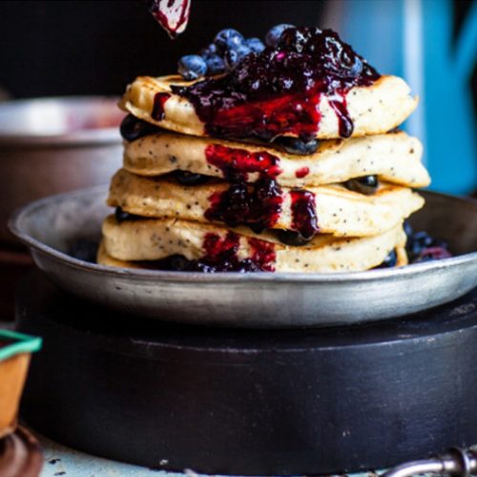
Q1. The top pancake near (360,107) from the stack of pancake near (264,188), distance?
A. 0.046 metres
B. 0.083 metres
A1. A.

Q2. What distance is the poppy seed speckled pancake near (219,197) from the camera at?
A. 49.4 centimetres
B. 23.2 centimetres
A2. A.

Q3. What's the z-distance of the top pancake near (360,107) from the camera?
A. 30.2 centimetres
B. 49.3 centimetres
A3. B.

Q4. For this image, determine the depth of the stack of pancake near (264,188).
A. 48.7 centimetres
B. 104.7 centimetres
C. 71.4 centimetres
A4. A.

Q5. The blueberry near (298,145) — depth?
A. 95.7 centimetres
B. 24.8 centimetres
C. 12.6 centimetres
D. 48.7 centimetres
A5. D.

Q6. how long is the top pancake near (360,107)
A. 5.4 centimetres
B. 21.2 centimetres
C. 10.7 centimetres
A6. C.

